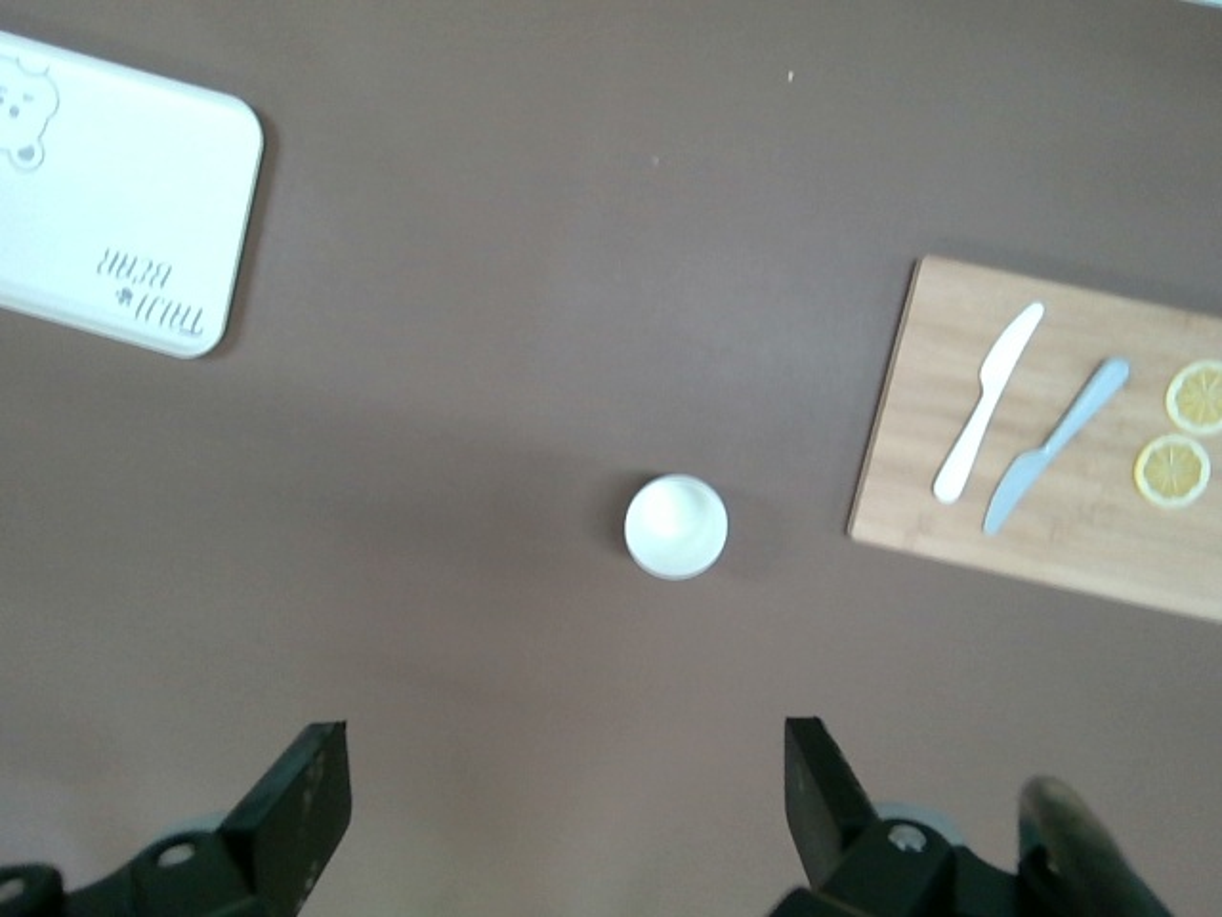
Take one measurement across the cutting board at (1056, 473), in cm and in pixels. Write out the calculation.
Actual size ≈ 24.3 cm
Edge pixels: (1033, 579), (1098, 292)
Size in pixels = √((1098 − 1033)² + (579 − 292)²) = 294 px
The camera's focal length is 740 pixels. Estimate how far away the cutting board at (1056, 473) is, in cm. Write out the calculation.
Distance from the camera = focal length × actual size / size in pixels = 740 × 24.3 / 294 = 61.2 cm
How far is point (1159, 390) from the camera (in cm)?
60.3
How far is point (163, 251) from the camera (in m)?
0.632
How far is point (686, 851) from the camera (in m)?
0.671
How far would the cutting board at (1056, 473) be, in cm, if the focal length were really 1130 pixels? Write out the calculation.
Distance from the camera = focal length × actual size / size in pixels = 1130 × 24.3 / 294 = 93.4 cm
